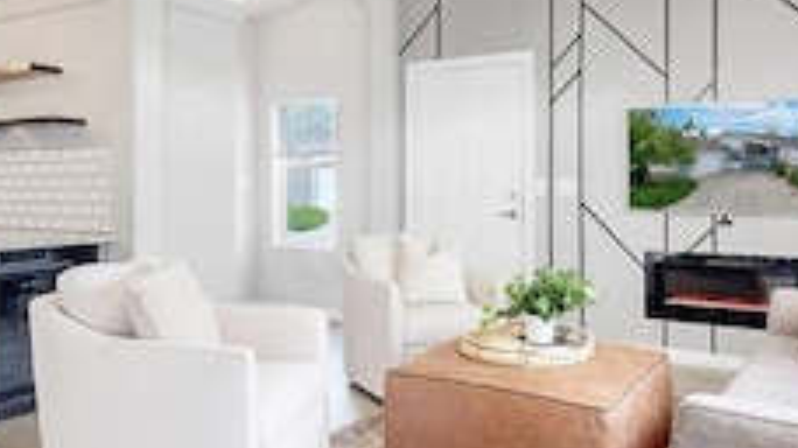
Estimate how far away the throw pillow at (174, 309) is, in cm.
235.7
